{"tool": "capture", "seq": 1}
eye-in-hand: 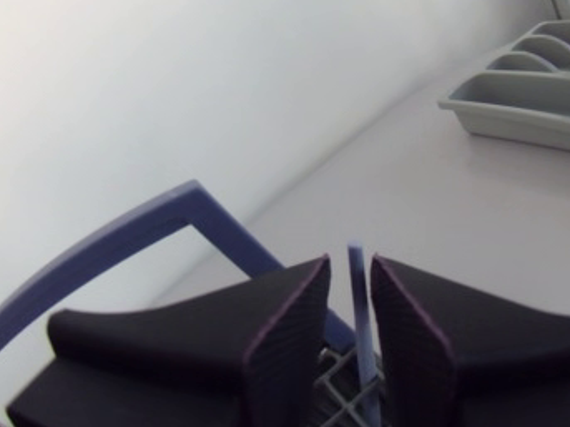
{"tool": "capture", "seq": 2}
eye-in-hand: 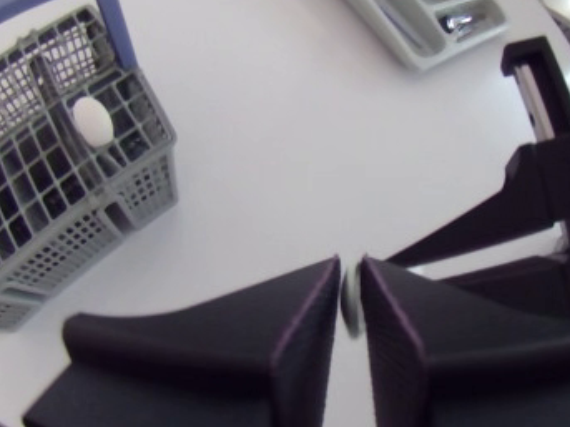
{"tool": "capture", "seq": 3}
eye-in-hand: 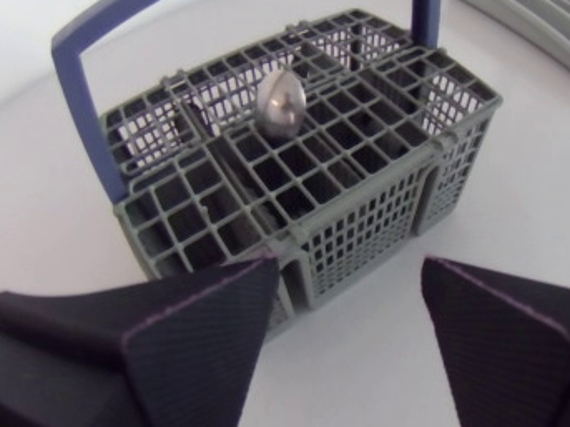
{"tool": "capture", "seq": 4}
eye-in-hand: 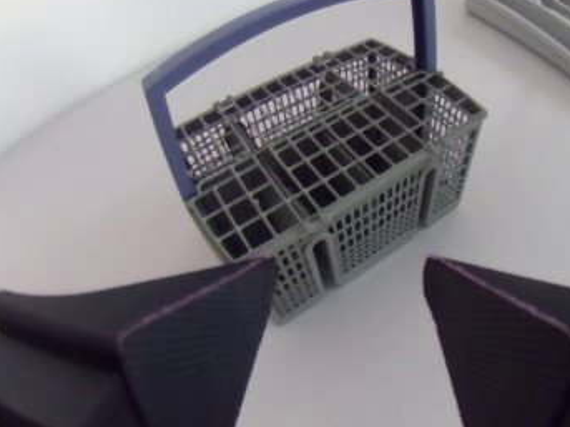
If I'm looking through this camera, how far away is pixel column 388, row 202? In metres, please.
0.256 m.
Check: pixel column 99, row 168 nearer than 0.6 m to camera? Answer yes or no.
Yes.
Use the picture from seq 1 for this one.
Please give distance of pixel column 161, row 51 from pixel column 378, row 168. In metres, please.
0.383 m.
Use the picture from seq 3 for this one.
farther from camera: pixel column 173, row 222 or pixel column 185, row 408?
Pixel column 173, row 222.
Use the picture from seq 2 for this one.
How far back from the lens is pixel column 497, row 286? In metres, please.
0.114 m.
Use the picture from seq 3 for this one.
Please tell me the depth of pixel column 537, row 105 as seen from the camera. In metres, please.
0.347 m.
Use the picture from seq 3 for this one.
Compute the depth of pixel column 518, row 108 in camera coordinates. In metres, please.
0.347 m.
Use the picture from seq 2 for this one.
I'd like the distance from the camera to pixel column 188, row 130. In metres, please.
0.349 m.
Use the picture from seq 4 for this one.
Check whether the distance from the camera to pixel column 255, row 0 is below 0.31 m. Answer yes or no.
No.
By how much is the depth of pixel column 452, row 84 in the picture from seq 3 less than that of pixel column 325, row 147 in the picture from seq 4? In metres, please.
0.067 m.
